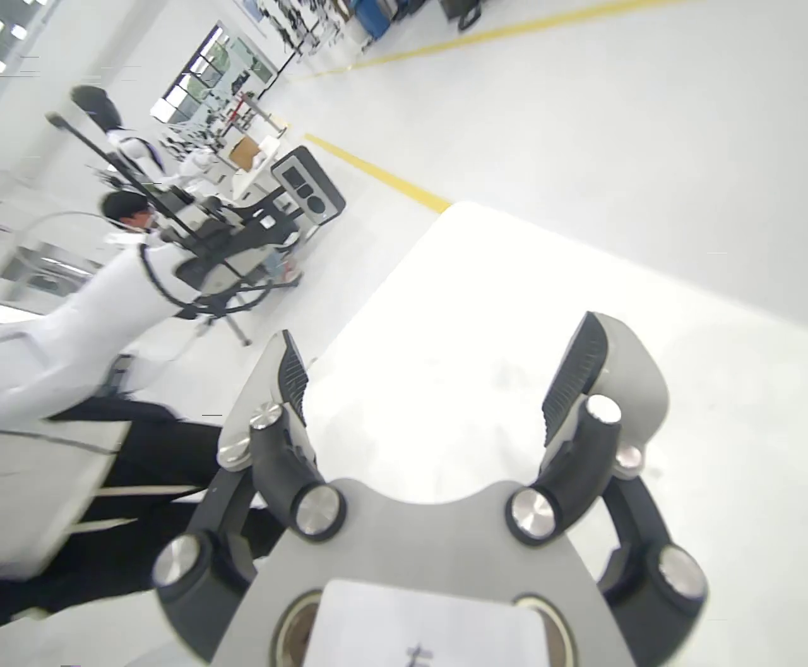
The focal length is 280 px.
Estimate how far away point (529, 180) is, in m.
1.454
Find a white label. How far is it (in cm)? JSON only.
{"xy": [366, 624], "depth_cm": 4.4}
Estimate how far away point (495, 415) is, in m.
0.361
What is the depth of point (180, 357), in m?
3.175
